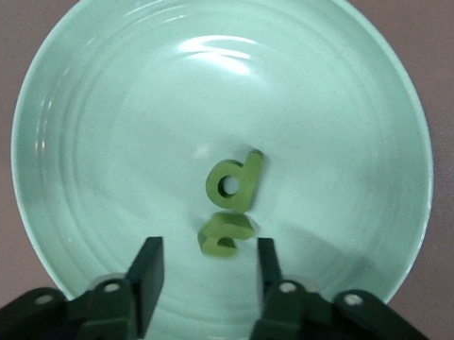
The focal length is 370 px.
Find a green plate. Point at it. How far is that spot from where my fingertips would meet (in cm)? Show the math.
Where the fingertips would meet: at (208, 270), depth ≈ 16.4 cm
Green plate: at (116, 91), depth ≈ 19.2 cm
Ahead = object depth − fingertip depth = 19.2 − 16.4 = 2.8 cm
Right of the fingertips ≈ -5.0 cm
Down from the fingertips ≈ -8.4 cm
Straight-line distance = √(ahead² + right² + down²) = √(2.8² + (-5.0)² + (-8.4)²) = 10.2 cm
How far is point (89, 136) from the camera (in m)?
0.197
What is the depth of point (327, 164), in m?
0.181
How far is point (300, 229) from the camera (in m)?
0.189
